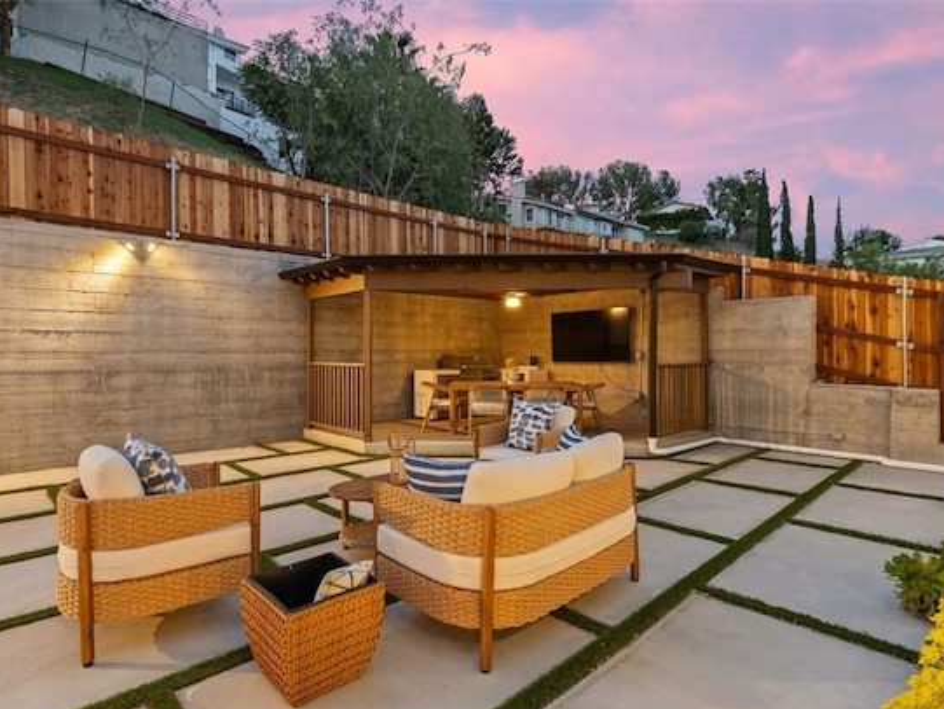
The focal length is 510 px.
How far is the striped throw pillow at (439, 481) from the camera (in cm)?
250.4
